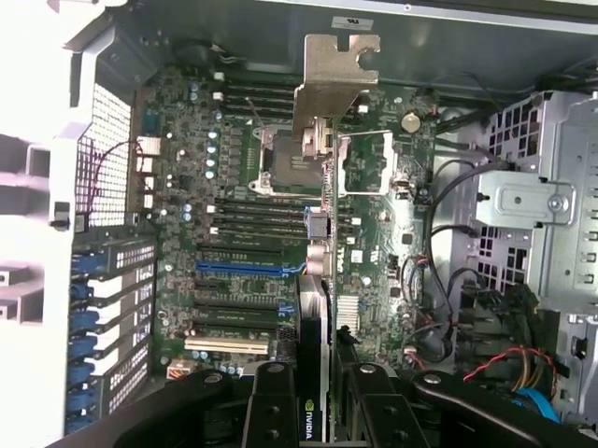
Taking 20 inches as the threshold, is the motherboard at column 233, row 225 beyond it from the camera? Nope
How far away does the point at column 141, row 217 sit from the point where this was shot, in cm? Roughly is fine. 37 centimeters or so.
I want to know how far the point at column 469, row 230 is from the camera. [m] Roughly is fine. Looks like 0.41 meters.
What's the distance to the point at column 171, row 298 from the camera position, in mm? Around 394 millimeters.
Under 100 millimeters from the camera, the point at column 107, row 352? Nope
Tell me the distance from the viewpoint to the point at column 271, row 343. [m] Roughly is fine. Looks like 0.40 meters.
